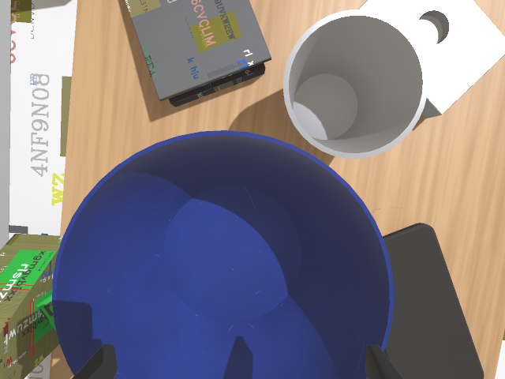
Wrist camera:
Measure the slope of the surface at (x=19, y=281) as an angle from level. 60 deg
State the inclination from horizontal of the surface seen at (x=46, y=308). 0 deg
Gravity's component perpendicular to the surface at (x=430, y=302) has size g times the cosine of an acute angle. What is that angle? 0 deg
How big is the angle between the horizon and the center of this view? 85 deg
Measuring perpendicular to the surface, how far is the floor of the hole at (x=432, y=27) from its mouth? 0.8 cm
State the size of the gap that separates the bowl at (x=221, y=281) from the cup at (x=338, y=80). 0.8 cm
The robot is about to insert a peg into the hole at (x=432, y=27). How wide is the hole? 2.3 cm
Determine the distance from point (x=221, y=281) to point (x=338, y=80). 17.9 cm
